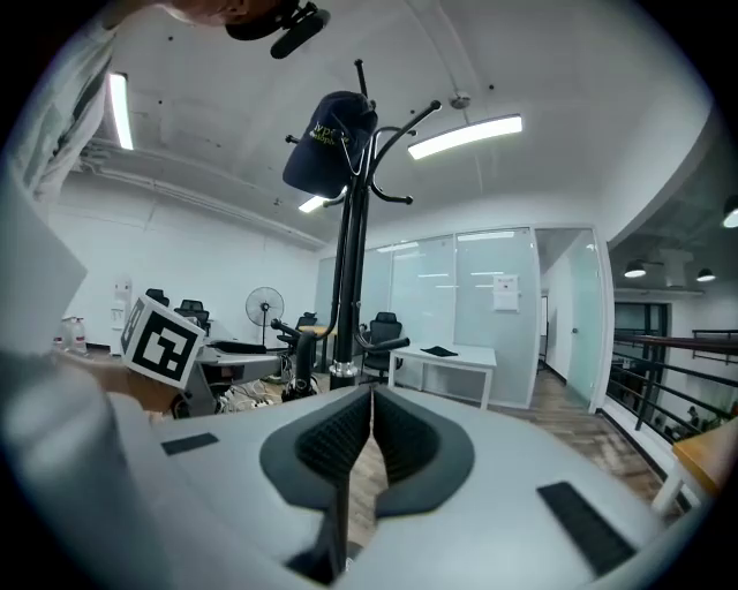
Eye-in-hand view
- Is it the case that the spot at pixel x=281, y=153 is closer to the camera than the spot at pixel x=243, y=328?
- Yes.
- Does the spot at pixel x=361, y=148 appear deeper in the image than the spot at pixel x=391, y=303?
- No.
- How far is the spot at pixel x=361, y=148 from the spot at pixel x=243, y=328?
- 397 cm.
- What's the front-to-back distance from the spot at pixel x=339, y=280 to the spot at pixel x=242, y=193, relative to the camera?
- 240 cm.
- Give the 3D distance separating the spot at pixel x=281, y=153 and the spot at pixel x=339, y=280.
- 369 cm.
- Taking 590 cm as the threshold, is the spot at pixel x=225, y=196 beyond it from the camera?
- No.
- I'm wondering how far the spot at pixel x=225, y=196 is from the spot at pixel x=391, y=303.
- 386 cm.
